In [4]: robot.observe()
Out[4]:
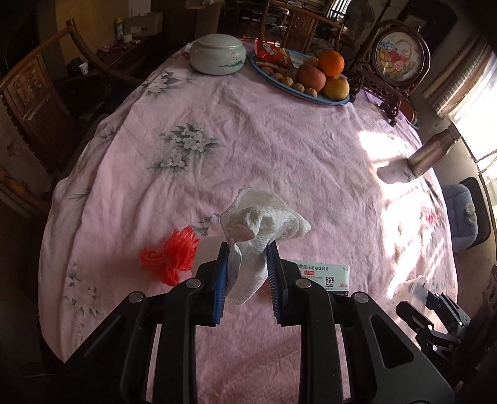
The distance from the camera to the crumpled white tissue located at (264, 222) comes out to 0.105 m.
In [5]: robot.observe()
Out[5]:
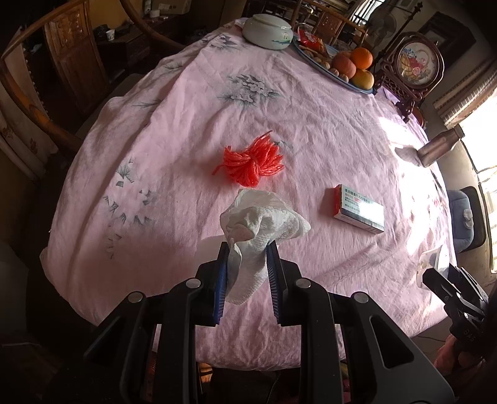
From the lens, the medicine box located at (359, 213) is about 0.233 m away.
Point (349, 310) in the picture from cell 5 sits 0.061 m from the camera.
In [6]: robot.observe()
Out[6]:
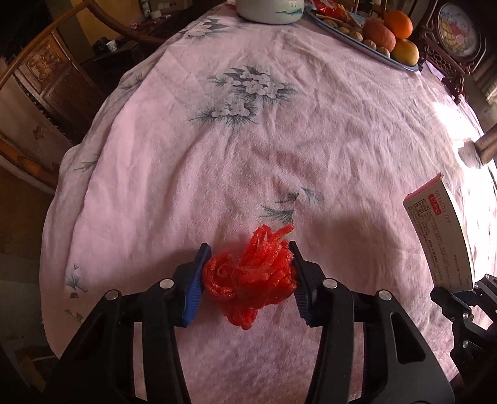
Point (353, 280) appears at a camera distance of 0.123 m.
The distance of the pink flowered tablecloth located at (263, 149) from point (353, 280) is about 0.129 m.
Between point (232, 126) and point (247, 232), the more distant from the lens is point (232, 126).
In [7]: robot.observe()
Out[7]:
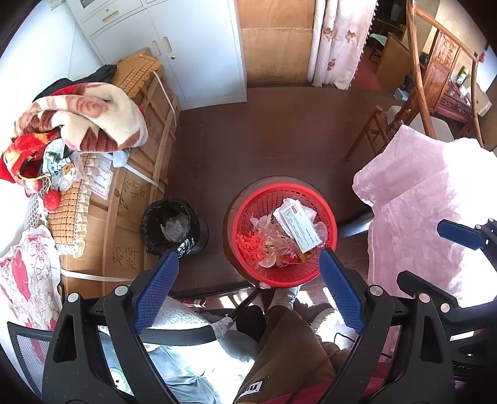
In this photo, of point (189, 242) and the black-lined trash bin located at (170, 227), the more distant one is the black-lined trash bin located at (170, 227).
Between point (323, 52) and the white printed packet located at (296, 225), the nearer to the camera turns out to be the white printed packet located at (296, 225).
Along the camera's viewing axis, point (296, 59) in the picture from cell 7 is 1.218 m out.
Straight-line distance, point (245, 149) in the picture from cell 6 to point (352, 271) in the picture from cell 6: 0.132 m.
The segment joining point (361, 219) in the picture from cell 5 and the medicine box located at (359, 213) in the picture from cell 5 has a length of 0.010 m.
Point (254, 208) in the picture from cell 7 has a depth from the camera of 0.425 m.
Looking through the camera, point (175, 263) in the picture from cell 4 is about 0.170 m away.
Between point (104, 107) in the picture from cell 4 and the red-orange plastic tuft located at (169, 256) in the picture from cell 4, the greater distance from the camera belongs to point (104, 107) in the picture from cell 4.
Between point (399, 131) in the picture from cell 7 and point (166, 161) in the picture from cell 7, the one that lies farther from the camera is point (166, 161) in the picture from cell 7.
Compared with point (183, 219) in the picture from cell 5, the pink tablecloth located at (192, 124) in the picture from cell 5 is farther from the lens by 0.051 m.
